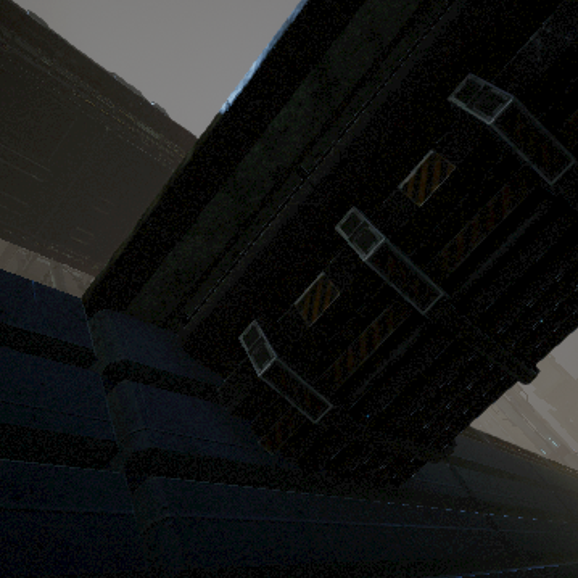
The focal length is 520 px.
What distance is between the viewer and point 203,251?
5.21 metres

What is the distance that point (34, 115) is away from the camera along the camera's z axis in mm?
14325

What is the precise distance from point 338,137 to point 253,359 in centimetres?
213

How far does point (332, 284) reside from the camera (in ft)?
14.5

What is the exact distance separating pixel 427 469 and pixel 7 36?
13755 millimetres

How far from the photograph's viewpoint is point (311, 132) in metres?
4.91

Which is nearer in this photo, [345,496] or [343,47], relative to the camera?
[343,47]

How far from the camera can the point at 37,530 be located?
264cm

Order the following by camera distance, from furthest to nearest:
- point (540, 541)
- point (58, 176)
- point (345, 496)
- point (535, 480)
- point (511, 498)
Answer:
point (58, 176) → point (535, 480) → point (511, 498) → point (540, 541) → point (345, 496)

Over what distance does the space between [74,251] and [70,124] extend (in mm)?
4053

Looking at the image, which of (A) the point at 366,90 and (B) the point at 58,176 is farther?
(B) the point at 58,176

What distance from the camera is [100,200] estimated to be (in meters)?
16.3

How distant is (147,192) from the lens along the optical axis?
16720 mm

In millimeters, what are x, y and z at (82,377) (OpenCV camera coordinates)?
(-1490, 663, 3837)

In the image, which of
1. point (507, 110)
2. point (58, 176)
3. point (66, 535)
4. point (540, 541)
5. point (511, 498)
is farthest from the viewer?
point (58, 176)

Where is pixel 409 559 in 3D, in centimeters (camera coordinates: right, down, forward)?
(121, 271, 484)

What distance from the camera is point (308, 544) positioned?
13.0 feet

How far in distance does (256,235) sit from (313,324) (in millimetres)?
1160

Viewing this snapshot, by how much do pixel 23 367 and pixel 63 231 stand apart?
14.0 meters

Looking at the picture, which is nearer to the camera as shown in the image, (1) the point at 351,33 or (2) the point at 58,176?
(1) the point at 351,33

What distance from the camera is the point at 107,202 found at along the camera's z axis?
1641 centimetres

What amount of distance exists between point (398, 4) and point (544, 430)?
2079 inches

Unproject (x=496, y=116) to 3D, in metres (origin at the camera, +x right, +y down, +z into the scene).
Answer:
(1.51, -1.23, 3.75)
